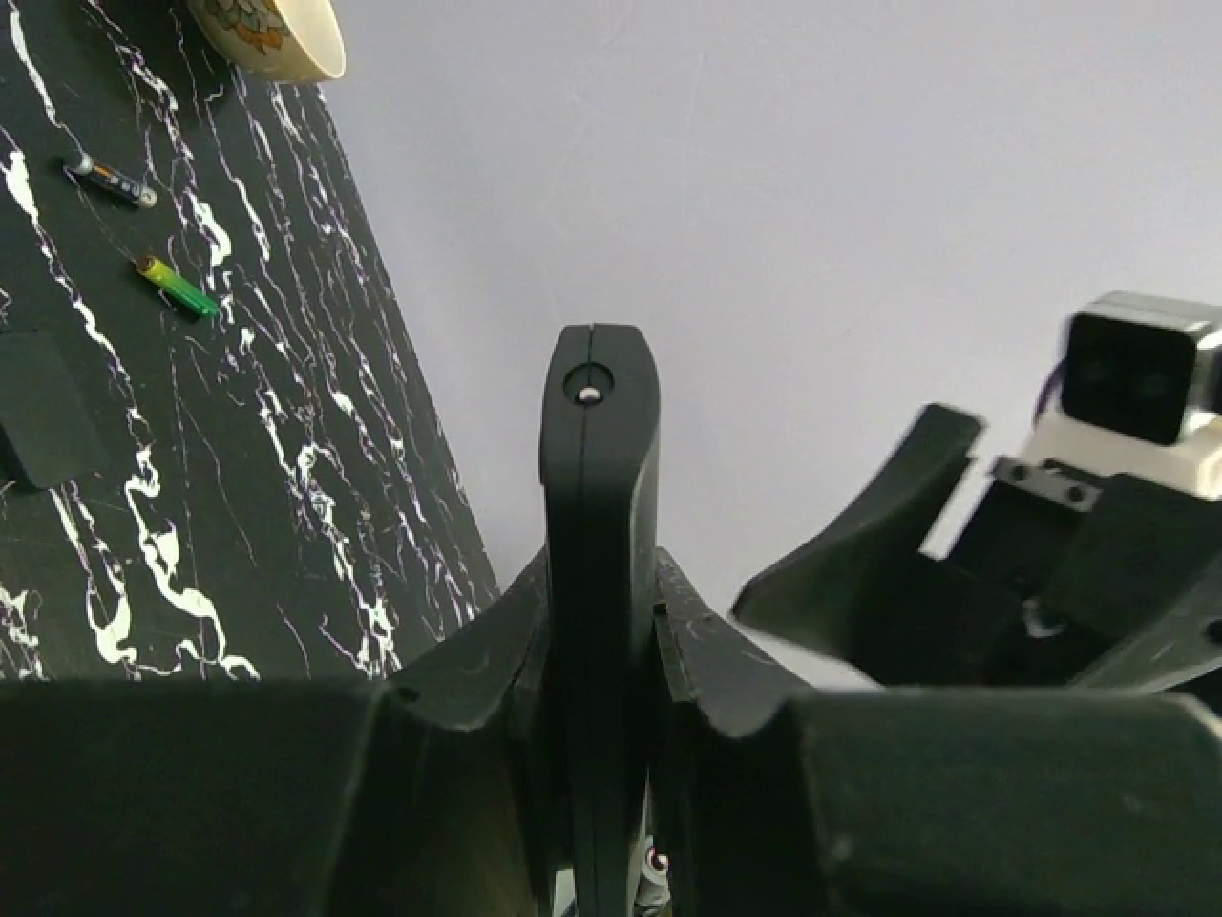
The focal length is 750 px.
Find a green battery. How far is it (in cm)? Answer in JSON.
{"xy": [155, 268], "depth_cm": 35.0}
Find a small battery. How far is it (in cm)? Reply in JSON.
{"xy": [83, 167], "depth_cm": 32.2}
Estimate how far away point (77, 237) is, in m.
0.316
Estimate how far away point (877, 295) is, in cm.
72.3
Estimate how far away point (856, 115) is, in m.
0.686
